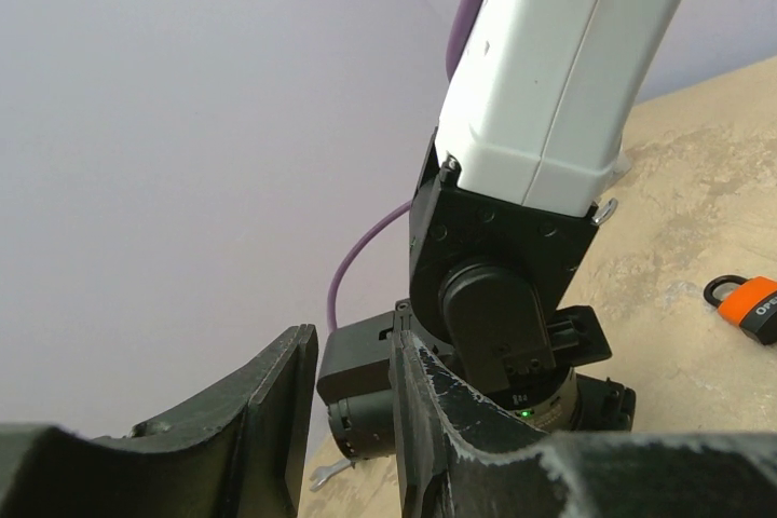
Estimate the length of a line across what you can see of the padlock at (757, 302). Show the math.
True span ≈ 4.4 cm
Endpoints: (740, 327), (773, 280)
Span in pixels = √((773 − 740)² + (327 − 280)²) = 57 px
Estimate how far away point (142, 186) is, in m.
0.603
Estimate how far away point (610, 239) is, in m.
0.535
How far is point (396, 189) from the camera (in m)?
0.781
